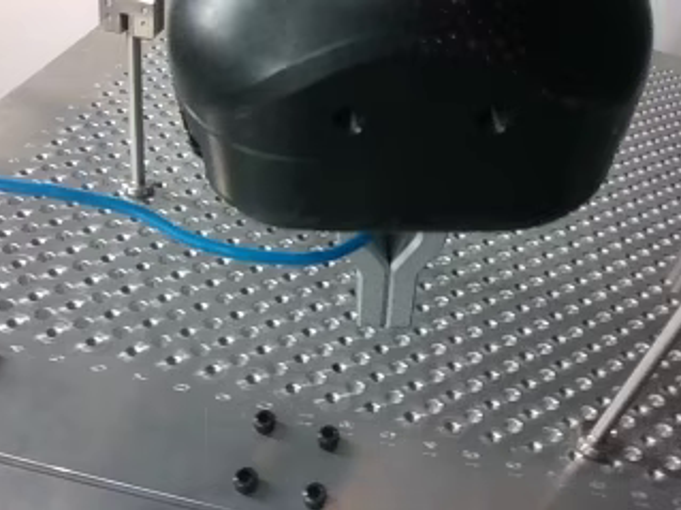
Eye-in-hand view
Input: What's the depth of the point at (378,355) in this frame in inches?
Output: 13.5 in
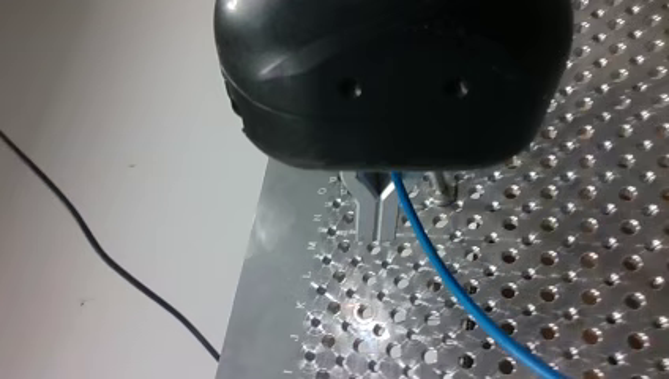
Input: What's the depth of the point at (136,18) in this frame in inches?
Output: 66.4 in
